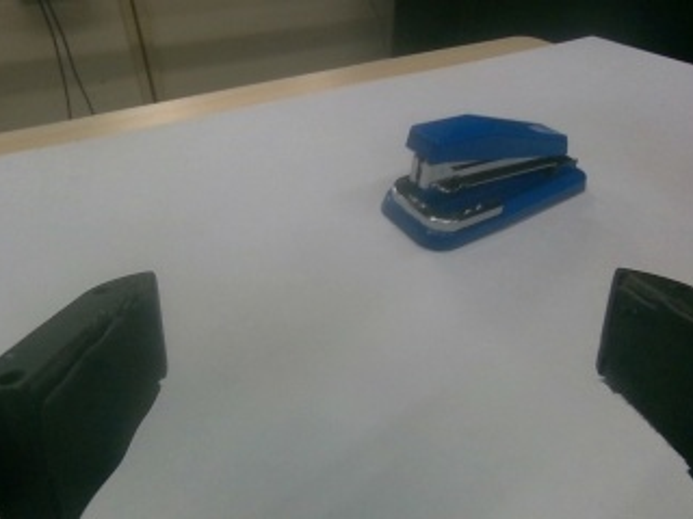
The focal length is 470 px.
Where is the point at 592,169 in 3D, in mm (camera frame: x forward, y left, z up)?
(333, -172, 63)

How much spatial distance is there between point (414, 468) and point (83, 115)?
4.693 feet

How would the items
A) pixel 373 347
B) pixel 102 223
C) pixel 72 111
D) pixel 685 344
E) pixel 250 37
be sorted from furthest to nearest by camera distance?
pixel 250 37, pixel 72 111, pixel 102 223, pixel 373 347, pixel 685 344

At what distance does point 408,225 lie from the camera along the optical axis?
265 mm

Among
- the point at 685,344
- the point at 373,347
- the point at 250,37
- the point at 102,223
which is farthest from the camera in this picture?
the point at 250,37

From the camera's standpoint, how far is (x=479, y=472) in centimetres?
16.7

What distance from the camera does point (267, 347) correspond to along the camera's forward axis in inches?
8.09

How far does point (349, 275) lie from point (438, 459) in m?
0.101

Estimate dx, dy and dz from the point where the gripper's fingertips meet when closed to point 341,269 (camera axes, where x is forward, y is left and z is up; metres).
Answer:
(0.132, 0.009, 0.003)

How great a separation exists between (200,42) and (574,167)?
54.24 inches

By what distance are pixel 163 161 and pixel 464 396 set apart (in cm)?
25.4

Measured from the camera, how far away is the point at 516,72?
1.564ft

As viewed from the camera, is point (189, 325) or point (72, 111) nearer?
point (189, 325)

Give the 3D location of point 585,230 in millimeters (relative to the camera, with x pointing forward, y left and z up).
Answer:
(278, -140, 17)

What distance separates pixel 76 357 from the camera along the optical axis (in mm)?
64

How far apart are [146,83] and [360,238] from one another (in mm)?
1355

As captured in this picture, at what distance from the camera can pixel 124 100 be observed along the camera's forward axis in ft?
4.445

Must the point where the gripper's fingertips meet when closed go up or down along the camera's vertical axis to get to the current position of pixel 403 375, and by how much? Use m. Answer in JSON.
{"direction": "down", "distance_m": 0.041}

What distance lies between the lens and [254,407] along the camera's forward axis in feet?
0.600

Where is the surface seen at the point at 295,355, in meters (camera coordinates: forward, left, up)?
(0.202, 0.022, -0.041)

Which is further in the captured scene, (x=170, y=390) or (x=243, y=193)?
(x=243, y=193)

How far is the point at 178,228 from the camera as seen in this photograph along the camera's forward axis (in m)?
0.268

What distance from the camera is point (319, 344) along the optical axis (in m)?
0.207

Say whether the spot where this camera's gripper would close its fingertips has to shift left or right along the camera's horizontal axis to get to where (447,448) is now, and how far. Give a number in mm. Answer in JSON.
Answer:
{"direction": "right", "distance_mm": 30}

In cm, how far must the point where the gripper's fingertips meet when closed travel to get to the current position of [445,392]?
9.6

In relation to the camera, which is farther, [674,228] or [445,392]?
[674,228]

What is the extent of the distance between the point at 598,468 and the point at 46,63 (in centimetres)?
144.9
